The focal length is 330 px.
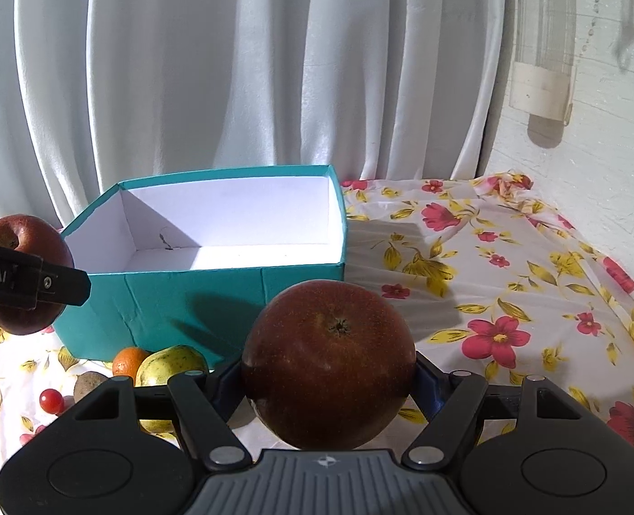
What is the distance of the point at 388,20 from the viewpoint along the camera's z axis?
43.5cm

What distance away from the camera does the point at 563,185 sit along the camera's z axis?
1.477ft

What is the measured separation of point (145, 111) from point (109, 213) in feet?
0.587

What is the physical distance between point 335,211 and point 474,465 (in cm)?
31.0

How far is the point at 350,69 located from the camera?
473 mm

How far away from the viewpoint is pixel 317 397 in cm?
9.4

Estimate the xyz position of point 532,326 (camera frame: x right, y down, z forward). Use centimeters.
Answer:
(23.4, 7.2, 30.8)

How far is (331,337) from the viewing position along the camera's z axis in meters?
0.100

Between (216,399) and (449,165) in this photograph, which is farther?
(449,165)

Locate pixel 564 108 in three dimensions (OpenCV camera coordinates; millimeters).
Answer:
(393, -247, 396)

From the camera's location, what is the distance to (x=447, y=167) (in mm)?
639

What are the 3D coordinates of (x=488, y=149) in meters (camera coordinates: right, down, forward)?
(0.354, -0.230, 0.616)

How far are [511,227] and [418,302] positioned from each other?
272 mm

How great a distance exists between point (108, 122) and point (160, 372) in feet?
1.349

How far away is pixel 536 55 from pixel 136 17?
23.83 inches

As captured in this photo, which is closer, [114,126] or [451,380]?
[451,380]

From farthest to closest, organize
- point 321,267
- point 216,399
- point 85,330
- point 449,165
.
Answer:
point 449,165
point 85,330
point 321,267
point 216,399

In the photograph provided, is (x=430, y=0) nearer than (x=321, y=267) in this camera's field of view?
No

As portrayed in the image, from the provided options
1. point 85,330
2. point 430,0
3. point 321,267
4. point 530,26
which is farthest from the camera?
point 430,0

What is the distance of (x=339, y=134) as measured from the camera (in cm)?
54.0

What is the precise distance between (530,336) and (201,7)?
23.94 inches

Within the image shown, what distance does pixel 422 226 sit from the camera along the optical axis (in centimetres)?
48.0

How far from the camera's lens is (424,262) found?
15.98 inches
